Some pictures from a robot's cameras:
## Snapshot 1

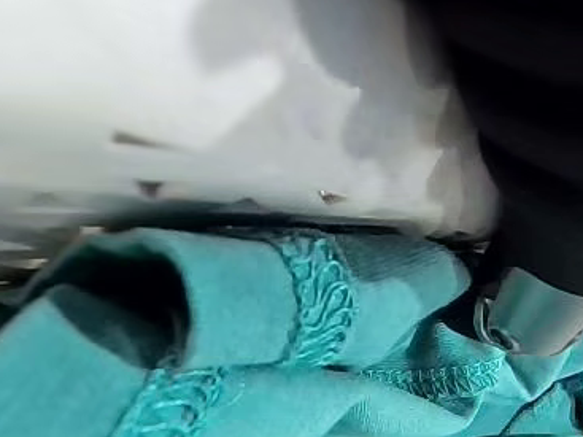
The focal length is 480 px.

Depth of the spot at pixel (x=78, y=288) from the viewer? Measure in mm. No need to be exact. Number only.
61
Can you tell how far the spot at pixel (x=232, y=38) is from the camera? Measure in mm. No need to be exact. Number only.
51
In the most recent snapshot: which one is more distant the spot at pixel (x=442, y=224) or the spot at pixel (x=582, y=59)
spot at pixel (x=442, y=224)
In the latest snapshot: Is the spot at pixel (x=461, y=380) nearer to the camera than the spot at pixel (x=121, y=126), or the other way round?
spot at pixel (x=121, y=126)
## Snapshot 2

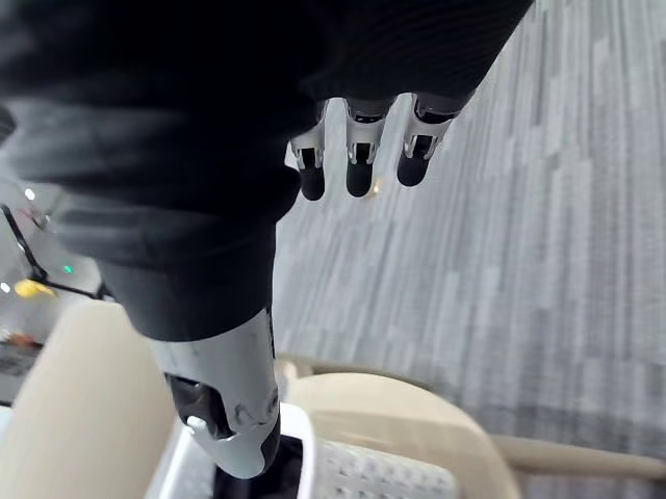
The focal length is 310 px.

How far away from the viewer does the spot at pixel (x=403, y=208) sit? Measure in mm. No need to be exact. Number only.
1136
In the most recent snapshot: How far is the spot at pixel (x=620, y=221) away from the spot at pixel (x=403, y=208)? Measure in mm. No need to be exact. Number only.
632
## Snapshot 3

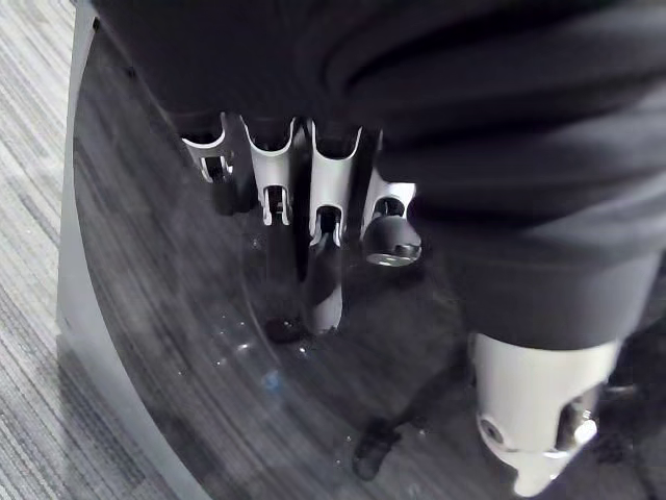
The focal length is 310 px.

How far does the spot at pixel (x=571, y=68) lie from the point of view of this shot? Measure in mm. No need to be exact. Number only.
42
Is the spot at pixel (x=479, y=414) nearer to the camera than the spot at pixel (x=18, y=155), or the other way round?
spot at pixel (x=479, y=414)
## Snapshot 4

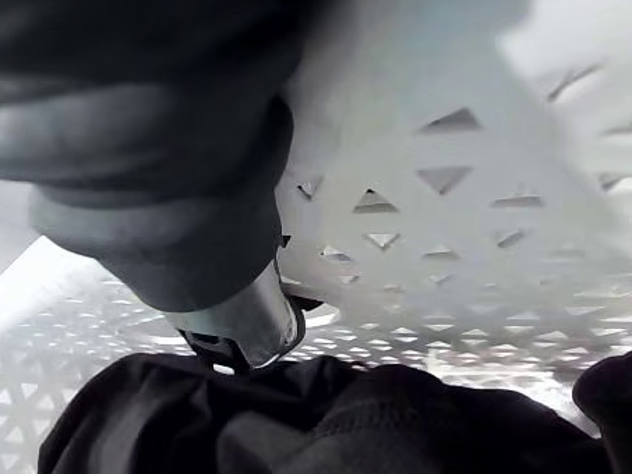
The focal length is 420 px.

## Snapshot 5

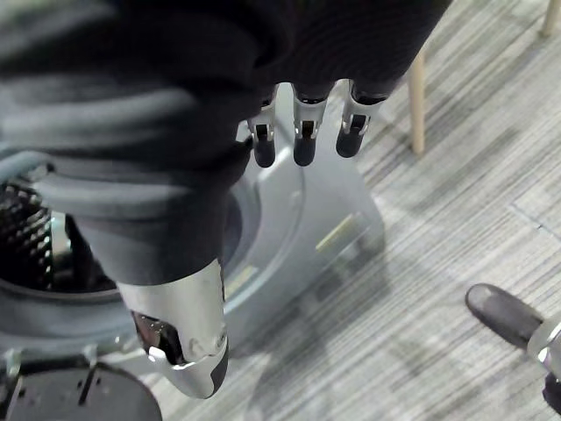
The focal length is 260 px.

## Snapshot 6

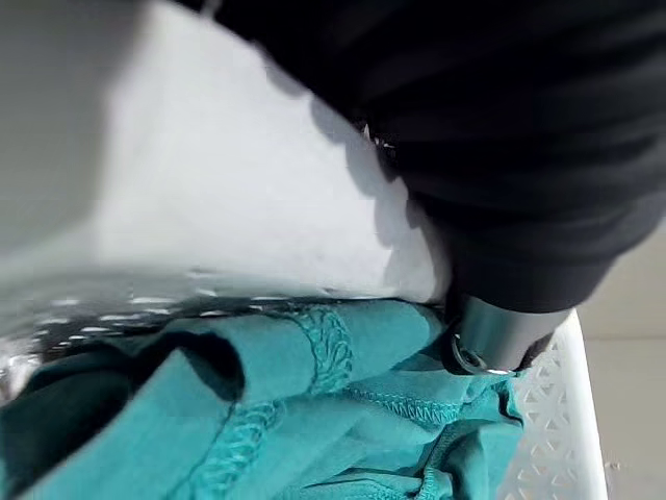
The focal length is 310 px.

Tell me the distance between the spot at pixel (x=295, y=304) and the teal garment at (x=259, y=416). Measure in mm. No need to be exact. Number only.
24
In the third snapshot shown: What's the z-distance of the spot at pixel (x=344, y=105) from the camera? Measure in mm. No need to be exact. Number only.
60
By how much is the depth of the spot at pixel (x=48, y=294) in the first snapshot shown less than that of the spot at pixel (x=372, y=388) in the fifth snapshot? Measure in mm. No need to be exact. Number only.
464
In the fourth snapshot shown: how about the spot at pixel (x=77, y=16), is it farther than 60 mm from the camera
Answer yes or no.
no
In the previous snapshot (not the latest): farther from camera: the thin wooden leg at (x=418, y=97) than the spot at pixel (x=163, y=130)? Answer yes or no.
yes
